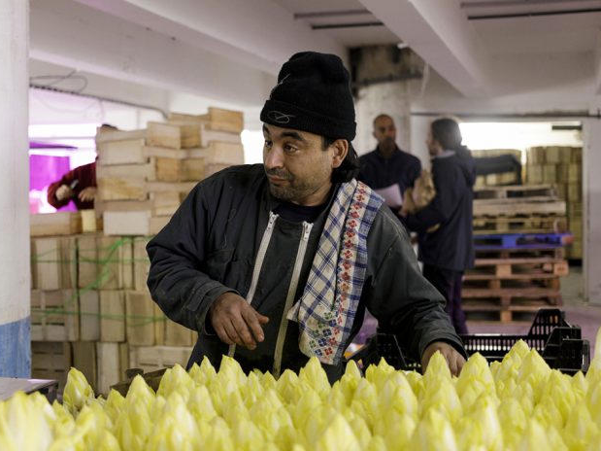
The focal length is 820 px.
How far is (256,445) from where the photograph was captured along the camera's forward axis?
1.39 meters

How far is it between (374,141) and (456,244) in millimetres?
4631

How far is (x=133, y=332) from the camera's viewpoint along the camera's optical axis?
6148 millimetres

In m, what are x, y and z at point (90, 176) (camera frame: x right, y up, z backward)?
(-2.01, 0.47, -7.91)

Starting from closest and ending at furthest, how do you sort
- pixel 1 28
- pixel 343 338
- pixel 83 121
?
pixel 343 338 → pixel 1 28 → pixel 83 121

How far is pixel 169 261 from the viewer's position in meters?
2.59

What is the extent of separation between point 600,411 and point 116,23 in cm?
911

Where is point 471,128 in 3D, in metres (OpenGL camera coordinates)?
(3.67, 2.07, -17.67)

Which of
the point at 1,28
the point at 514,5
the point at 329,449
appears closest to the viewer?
the point at 329,449

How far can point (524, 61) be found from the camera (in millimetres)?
12400

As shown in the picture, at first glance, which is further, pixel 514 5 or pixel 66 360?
pixel 514 5

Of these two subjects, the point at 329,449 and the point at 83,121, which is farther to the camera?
the point at 83,121

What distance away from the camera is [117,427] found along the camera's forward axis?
5.03 ft

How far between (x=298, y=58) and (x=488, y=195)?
851 cm

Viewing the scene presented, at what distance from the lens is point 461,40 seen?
9.11 m

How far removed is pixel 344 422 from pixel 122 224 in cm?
514

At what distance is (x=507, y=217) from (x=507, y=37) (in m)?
2.91

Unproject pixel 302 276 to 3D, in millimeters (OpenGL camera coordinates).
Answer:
(6, -161, -2598)

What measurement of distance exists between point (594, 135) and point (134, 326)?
779 cm

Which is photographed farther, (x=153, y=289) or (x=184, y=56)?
(x=184, y=56)

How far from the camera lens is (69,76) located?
1202cm

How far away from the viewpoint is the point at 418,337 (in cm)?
250

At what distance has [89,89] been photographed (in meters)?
12.6
